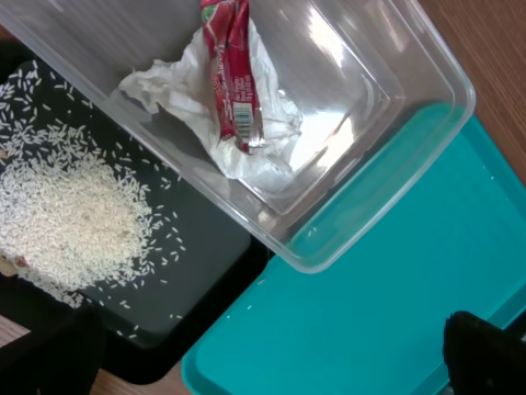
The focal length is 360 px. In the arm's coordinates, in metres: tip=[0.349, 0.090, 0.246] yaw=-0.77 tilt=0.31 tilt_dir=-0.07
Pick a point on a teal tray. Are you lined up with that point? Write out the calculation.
Teal tray: pixel (330, 333)
Spot straight below the gripper: (214, 171)
Gap right in the picture ~ 0.126 m
Gap up in the picture ~ -0.199 m
Picture right, in the arm's axes = (cos(yaw), sin(yaw)) = (cos(-0.77), sin(-0.77)) = (0.718, -0.696)
Picture up, in the arm's axes = (-sin(yaw), cos(yaw)) = (0.696, 0.718)
Move = gap right * picture right + gap up * picture up = 0.126 * (0.718, -0.696) + (-0.199) * (0.696, 0.718) = (-0.048, -0.231) m
Target = tip + move = (0.349, 0.090) + (-0.048, -0.231) = (0.301, -0.141) m
Length of the move = sqrt((-0.048)**2 + (-0.231)**2) = 0.236 m
Lined up (within 0.02 m)? 0.236 >= 0.02, so no
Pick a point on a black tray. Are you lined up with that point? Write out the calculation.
Black tray: pixel (139, 358)
Spot straight below the gripper: (214, 171)
Gap right in the picture ~ -0.081 m
Gap up in the picture ~ -0.192 m
Picture right, in the arm's axes = (cos(yaw), sin(yaw)) = (cos(-0.77), sin(-0.77)) = (0.718, -0.696)
Picture up, in the arm's axes = (-sin(yaw), cos(yaw)) = (0.696, 0.718)
Move = gap right * picture right + gap up * picture up = -0.081 * (0.718, -0.696) + (-0.192) * (0.696, 0.718) = (-0.192, -0.081) m
Target = tip + move = (0.349, 0.090) + (-0.192, -0.081) = (0.157, 0.009) m
Length of the move = sqrt((-0.192)**2 + (-0.081)**2) = 0.208 m
Lined up (within 0.02 m)? 0.208 >= 0.02, so no
